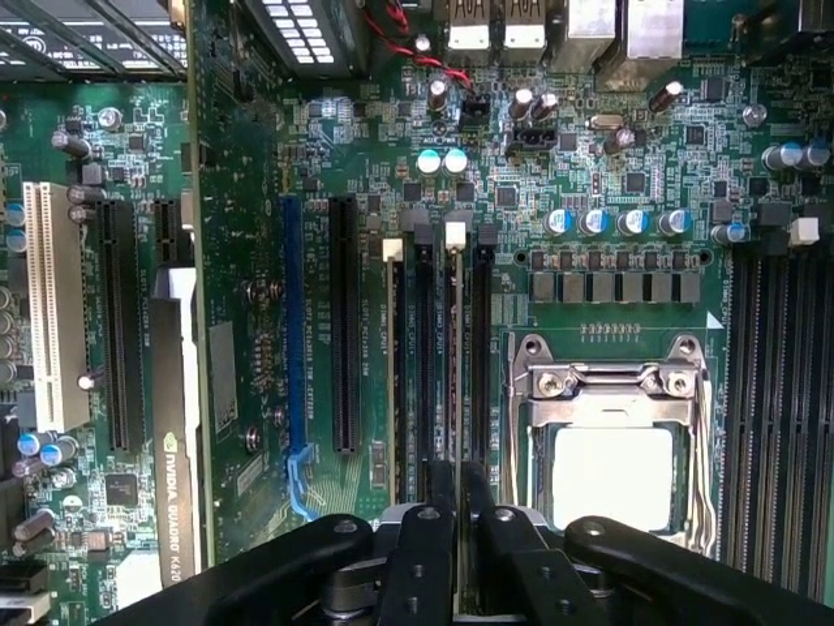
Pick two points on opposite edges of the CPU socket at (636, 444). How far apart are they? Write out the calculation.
Actual size: about 7.2 cm
Endpoints: (511, 444), (710, 444)
Size in pixels = 710 - 511 = 199 px
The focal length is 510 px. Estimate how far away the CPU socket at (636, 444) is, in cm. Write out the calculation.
Distance from the camera = focal length * actual size / size in pixels = 510 * 7.2 / 199 = 18.5 cm
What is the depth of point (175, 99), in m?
0.182
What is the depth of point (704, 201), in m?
0.182
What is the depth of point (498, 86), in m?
0.180
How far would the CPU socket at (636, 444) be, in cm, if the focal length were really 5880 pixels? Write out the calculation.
Distance from the camera = focal length * actual size / size in pixels = 5880 * 7.2 / 199 = 212.7 cm
